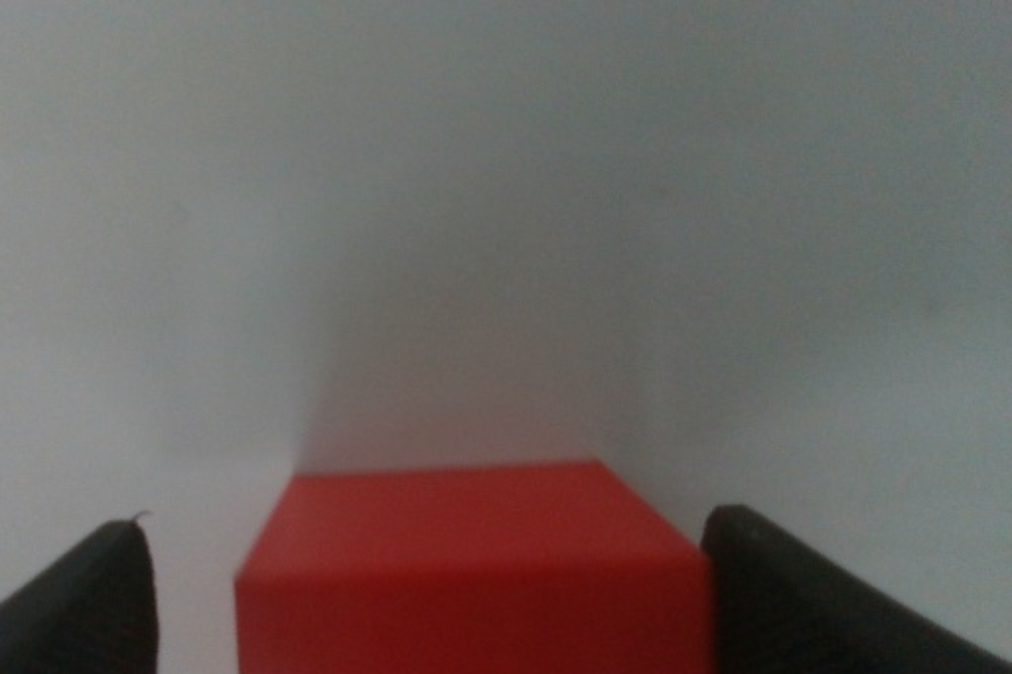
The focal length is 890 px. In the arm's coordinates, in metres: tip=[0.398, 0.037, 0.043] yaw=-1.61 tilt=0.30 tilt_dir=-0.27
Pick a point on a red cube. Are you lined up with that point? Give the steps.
Red cube: pixel (464, 580)
Spot straight below the gripper: (423, 587)
Offset right in the picture ≈ 0.003 m
Offset up in the picture ≈ 0.006 m
Picture right, in the arm's axes = (cos(yaw), sin(yaw)) = (cos(-1.61), sin(-1.61)) = (-0.039, -0.999)
Picture up, in the arm's axes = (-sin(yaw), cos(yaw)) = (0.999, -0.039)
Move = offset right × picture right + offset up × picture up = 0.003 × (-0.039, -0.999) + 0.006 × (0.999, -0.039) = (0.006, -0.003) m
New position = tip + move = (0.398, 0.037) + (0.006, -0.003) = (0.404, 0.034) m
Distance to move = √(0.006² + (-0.003)²) = 0.007 m
Lined up (within 0.02 m)? 0.007 < 0.02, so yes
